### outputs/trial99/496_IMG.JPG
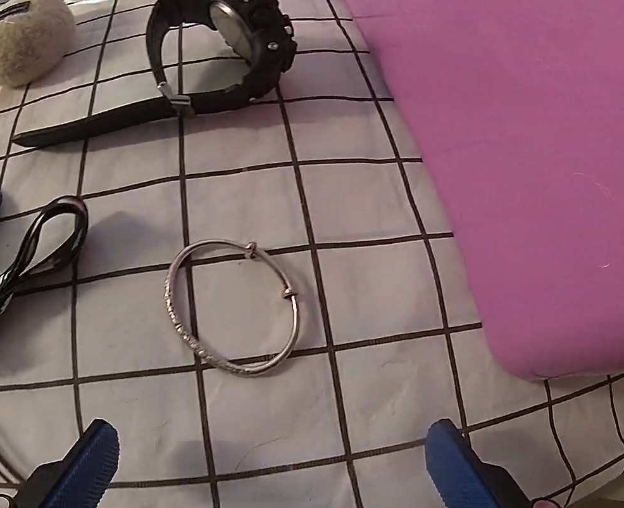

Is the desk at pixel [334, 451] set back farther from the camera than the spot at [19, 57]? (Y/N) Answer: N.
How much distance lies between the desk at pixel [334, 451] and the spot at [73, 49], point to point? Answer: 26.1 centimetres.
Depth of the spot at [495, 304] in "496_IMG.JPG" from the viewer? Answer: 13.2 centimetres.
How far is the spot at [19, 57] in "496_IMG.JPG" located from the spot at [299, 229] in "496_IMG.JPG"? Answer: 18.3 centimetres.
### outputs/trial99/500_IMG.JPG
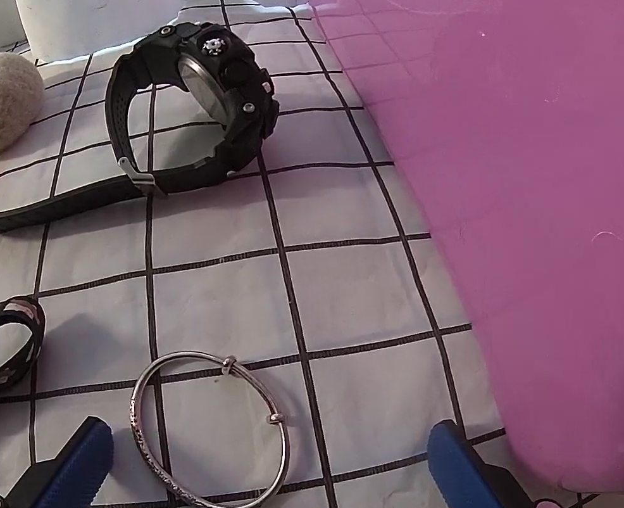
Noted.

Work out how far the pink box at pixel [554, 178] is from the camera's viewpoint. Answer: 7.3 centimetres.
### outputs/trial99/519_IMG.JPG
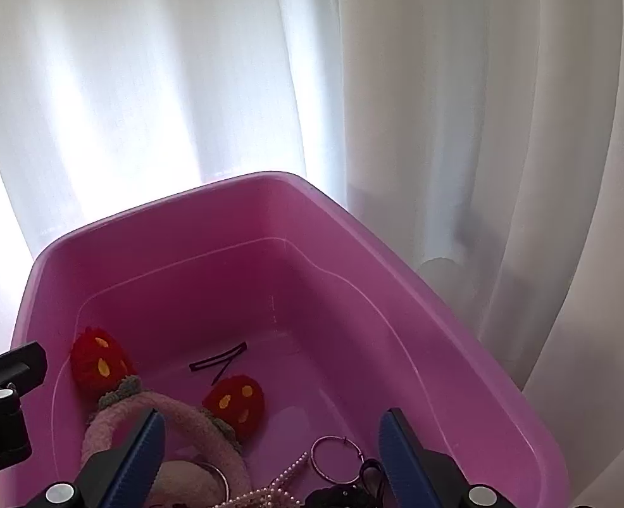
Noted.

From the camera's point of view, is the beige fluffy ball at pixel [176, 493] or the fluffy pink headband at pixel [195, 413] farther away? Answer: The fluffy pink headband.
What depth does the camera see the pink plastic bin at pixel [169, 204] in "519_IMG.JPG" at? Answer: 33.4 centimetres.
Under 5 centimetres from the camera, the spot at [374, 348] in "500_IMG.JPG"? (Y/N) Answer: N.
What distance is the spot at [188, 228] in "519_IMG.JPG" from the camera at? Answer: 35.0 centimetres.
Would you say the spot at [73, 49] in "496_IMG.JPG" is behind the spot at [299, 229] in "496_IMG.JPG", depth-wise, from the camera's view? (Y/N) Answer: Y.
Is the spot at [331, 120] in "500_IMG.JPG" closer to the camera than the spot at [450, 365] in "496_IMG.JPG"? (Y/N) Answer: N.
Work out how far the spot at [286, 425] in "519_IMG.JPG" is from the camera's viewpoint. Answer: 34.2 centimetres.
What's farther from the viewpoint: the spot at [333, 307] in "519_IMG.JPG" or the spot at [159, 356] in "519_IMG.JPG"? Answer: The spot at [159, 356] in "519_IMG.JPG".
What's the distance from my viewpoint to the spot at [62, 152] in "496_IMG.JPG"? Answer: 15.5 centimetres.
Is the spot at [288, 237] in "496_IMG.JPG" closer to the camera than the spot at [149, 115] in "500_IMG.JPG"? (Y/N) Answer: Y.
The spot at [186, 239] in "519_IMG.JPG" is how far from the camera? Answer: 35.3 centimetres.
